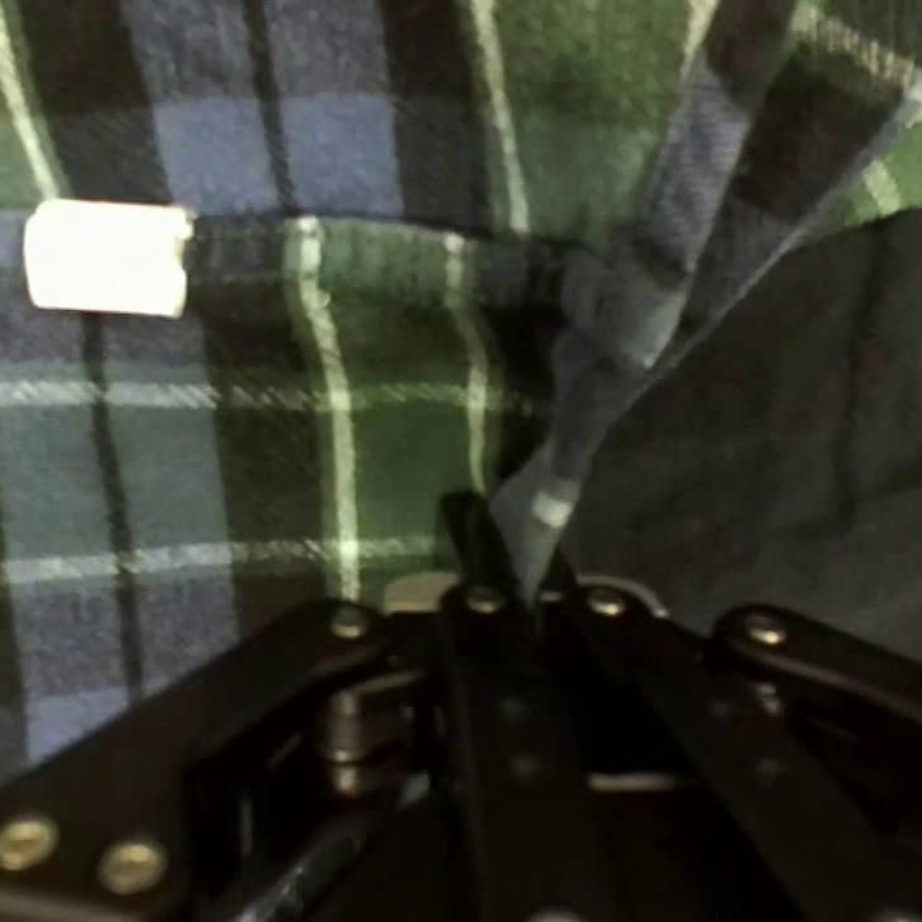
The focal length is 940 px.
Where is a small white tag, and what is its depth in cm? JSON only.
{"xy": [100, 245], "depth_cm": 15.4}
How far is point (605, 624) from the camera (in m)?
0.12
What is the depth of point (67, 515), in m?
0.16
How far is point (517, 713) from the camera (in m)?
0.10
